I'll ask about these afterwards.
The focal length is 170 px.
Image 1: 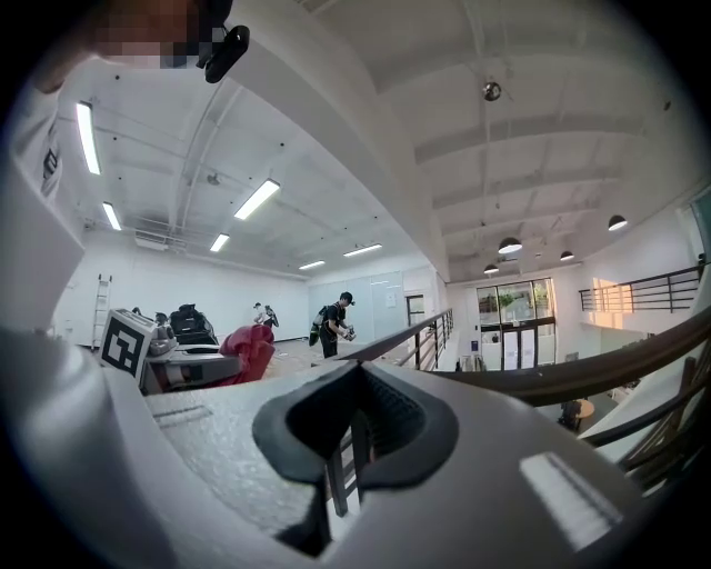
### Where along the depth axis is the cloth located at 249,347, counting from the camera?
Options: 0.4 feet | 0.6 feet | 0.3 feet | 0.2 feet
0.6 feet

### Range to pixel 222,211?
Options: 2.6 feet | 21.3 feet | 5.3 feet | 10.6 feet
10.6 feet

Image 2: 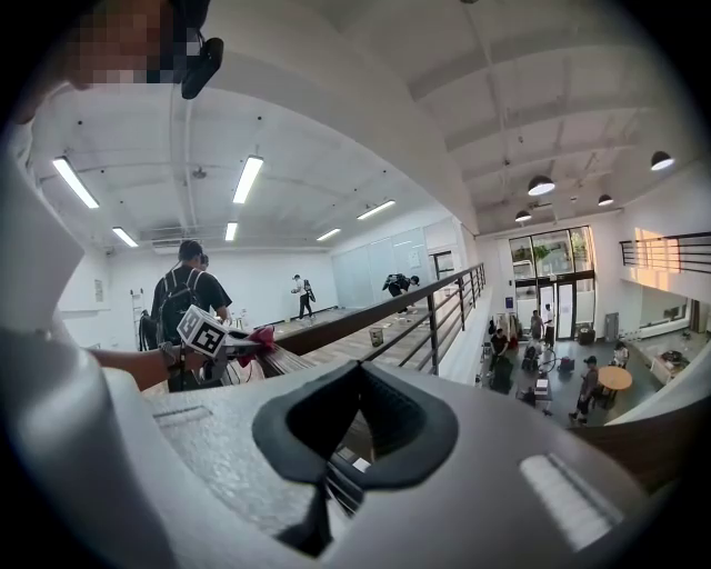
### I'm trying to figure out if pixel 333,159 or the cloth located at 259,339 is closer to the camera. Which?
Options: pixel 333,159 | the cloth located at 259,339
the cloth located at 259,339

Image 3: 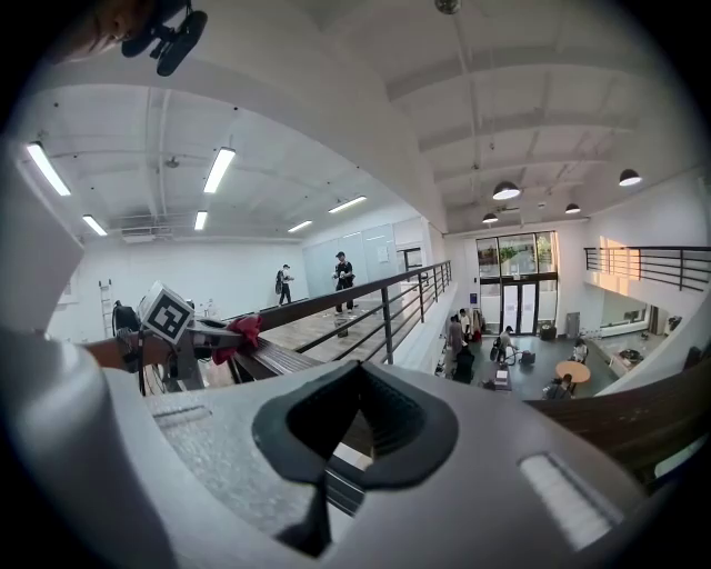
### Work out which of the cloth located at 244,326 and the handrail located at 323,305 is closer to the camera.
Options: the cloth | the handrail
the cloth

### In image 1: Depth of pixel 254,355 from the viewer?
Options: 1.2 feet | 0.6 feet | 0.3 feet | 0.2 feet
0.6 feet

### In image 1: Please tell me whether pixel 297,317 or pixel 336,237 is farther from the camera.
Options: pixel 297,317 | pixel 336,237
pixel 297,317

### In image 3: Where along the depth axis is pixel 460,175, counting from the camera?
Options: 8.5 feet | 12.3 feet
12.3 feet

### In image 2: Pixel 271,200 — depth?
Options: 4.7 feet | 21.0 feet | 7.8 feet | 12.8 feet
12.8 feet

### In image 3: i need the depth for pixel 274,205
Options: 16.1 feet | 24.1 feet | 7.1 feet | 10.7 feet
16.1 feet

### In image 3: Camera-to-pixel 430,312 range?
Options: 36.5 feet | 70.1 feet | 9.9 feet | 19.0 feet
9.9 feet

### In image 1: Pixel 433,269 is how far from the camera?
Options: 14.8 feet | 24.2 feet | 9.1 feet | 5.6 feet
14.8 feet

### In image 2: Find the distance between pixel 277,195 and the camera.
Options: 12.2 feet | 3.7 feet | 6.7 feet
12.2 feet

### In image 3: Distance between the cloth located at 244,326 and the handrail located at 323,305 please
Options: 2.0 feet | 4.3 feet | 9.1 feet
2.0 feet

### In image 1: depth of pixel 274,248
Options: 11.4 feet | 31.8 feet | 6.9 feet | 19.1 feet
19.1 feet

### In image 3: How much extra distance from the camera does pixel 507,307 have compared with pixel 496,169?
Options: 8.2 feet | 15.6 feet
8.2 feet

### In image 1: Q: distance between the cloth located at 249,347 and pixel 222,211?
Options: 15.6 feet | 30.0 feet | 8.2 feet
15.6 feet

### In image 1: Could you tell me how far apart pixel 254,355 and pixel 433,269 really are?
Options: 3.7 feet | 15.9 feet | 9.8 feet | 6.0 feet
15.9 feet

